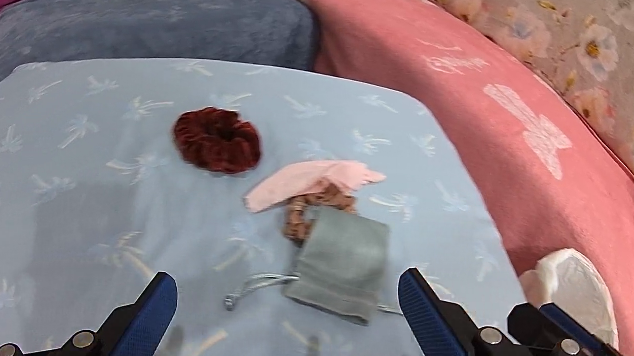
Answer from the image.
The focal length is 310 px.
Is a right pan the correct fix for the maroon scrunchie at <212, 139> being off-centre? no
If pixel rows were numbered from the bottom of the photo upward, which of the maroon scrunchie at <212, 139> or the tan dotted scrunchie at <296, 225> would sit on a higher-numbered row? the maroon scrunchie
